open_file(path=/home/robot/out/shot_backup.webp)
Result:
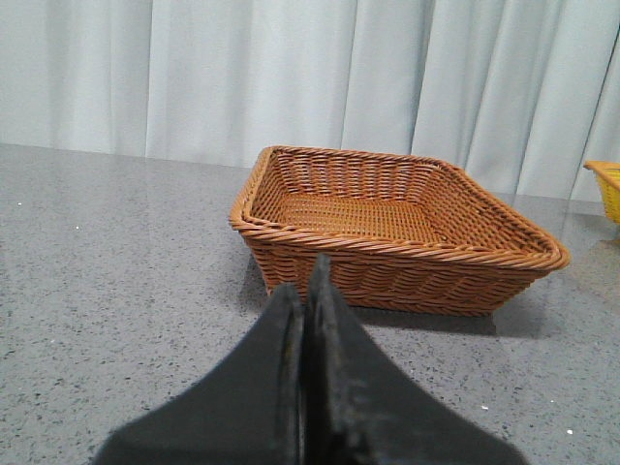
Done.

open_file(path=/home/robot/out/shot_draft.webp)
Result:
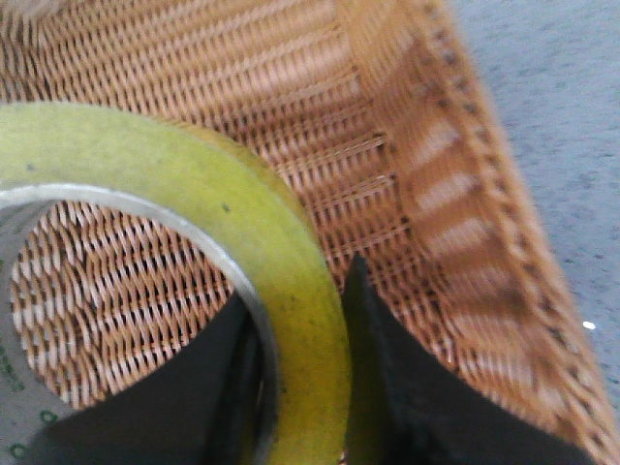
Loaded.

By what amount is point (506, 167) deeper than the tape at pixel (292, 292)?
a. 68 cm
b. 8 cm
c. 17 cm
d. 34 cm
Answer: b
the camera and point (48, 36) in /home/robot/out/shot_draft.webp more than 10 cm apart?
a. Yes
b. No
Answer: a
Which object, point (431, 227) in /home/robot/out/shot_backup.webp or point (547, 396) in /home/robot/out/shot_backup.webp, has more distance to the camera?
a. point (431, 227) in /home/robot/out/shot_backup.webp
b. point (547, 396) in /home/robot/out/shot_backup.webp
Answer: a
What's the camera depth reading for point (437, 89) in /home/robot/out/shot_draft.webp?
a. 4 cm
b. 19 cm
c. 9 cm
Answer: b
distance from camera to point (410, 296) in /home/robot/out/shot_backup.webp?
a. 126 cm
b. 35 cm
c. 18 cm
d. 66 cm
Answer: b
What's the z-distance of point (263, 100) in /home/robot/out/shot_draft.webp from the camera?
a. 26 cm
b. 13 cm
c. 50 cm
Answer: a
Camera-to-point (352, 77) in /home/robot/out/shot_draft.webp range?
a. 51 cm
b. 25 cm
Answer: b
